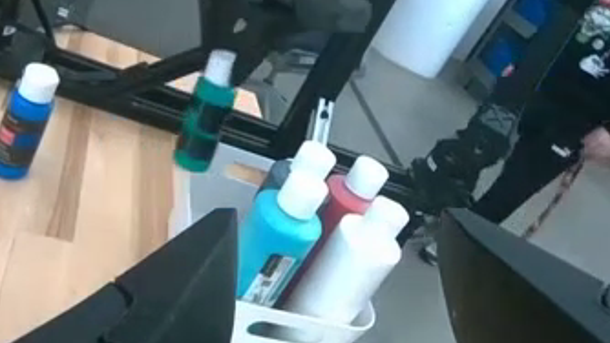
Prompt: distance from camera to the point at (309, 269)?
Response: About 1.4 ft

Prompt: Which object lies further away from the lens, the point at (377, 92) or the point at (154, 13)?
Response: The point at (377, 92)

Prompt: Quick one: the point at (380, 115) nearer the lens than the point at (346, 325)?
Response: No

Prompt: the depth at the point at (371, 108)?
Response: About 11.6 ft

Prompt: Straight-line distance, the point at (154, 13) to the point at (377, 92)?
Response: About 4.9 ft

Prompt: please estimate depth for the point at (123, 166)
Response: About 1.9 ft

